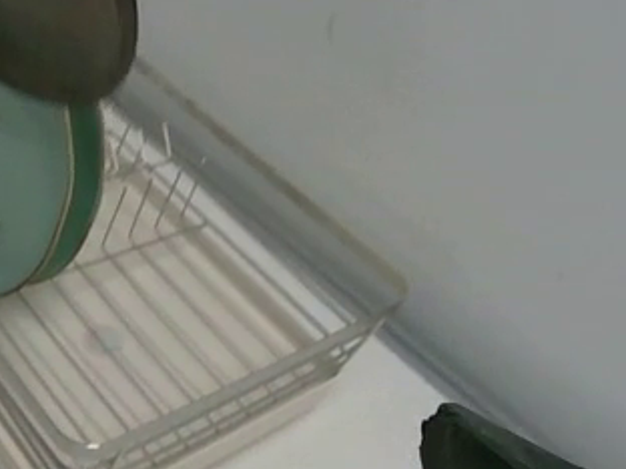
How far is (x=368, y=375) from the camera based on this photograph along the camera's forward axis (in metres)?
0.73

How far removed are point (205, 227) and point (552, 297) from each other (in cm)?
33.0

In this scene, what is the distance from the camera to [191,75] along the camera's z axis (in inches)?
37.81

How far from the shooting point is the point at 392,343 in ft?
2.66

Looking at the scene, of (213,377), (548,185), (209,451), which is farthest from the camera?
(548,185)

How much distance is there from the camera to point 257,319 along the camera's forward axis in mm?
724

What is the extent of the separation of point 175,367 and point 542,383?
0.35m

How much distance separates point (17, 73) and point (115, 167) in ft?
1.18

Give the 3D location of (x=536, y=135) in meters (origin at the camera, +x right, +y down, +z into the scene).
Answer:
(0.186, -0.082, 0.712)

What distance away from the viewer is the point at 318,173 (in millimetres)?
874

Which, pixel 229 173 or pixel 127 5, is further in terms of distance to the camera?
pixel 229 173

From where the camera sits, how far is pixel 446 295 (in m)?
0.81

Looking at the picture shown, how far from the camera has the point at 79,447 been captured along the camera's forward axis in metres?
0.42

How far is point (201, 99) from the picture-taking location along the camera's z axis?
0.96m

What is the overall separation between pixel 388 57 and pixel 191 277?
28.1cm

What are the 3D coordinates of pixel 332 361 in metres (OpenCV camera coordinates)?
(0.014, 0.104, 0.641)

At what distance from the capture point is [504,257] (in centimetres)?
75.8

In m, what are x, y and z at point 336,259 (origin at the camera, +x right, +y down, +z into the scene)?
(0.022, 0.028, 0.852)

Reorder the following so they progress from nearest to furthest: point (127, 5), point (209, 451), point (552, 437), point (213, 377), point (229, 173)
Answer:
point (127, 5) < point (209, 451) < point (213, 377) < point (552, 437) < point (229, 173)

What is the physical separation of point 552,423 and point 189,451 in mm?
382

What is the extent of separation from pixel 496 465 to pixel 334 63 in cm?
73.9

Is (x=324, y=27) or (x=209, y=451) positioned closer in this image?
(x=209, y=451)

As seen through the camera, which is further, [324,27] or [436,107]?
[324,27]
